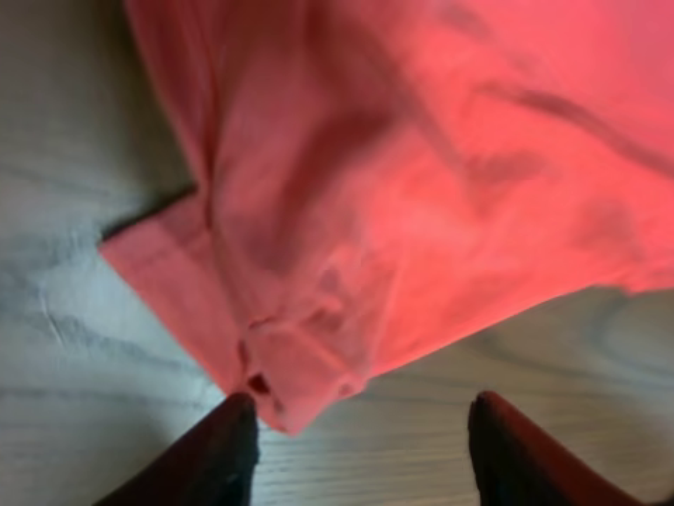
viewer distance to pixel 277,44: 15.9 centimeters.
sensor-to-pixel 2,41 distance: 14.4 centimeters.
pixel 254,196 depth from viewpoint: 16.6 centimeters.
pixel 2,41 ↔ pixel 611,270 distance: 28.1 centimeters.
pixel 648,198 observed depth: 24.7 centimeters.
